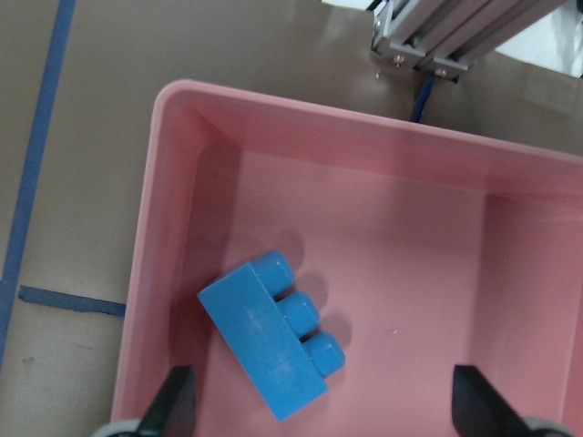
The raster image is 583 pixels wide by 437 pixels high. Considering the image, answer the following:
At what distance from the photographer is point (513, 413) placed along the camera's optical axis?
112mm

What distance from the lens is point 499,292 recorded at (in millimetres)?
323

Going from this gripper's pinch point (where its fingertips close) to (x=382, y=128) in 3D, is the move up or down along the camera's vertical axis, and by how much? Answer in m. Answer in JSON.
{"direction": "up", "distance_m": 0.102}

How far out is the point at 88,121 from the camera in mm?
285

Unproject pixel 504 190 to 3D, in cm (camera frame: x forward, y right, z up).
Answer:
(30.6, 15.3, 2.2)

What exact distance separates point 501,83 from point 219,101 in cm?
23.5

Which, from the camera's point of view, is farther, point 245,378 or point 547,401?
point 547,401

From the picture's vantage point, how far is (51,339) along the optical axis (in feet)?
0.931

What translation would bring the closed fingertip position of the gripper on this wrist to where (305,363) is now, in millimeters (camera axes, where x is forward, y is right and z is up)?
(110, -5, -34)

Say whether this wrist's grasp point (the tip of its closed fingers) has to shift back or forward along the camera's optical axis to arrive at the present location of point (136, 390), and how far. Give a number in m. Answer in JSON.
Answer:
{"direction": "forward", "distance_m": 0.049}

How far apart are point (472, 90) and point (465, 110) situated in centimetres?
1.6

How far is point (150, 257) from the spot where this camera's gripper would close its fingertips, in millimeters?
101

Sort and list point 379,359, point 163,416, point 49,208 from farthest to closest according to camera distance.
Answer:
point 379,359, point 49,208, point 163,416

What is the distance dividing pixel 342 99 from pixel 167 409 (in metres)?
0.247

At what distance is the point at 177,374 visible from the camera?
0.136m

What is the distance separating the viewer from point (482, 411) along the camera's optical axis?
12.2 centimetres

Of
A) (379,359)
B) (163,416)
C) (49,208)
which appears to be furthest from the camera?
(379,359)

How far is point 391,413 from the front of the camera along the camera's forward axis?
0.313 meters

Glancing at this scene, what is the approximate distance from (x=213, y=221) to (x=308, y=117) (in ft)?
0.394

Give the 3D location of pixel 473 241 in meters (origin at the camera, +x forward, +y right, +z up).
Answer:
(0.320, 0.136, -0.016)

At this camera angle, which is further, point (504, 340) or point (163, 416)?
point (504, 340)

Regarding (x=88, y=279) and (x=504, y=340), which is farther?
(x=504, y=340)

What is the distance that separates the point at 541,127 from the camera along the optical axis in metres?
0.328

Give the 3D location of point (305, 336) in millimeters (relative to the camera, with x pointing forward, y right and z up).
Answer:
(300, 8, -82)

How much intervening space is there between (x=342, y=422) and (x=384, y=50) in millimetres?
268

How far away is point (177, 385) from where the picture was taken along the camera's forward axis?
0.423ft

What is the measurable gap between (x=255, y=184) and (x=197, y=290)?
84mm
